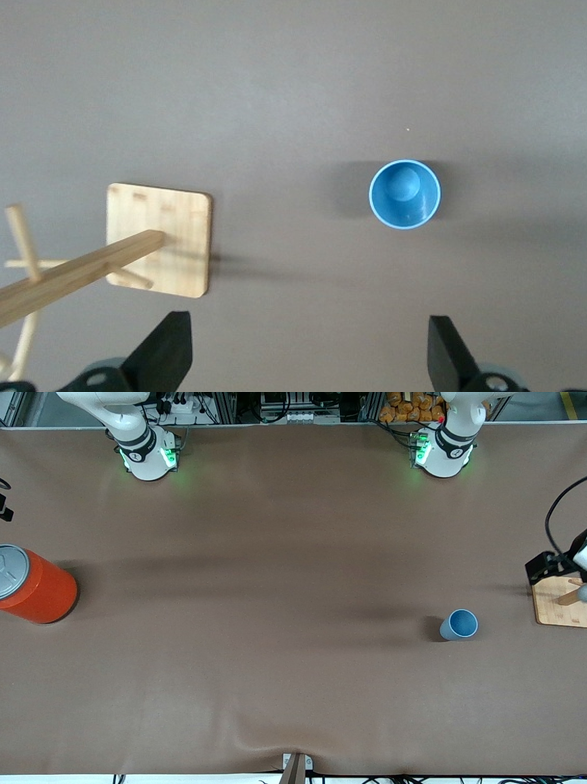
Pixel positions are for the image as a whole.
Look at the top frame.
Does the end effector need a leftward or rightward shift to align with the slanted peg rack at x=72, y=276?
Left.
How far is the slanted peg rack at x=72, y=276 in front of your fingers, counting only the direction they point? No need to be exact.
Roughly 25 cm.
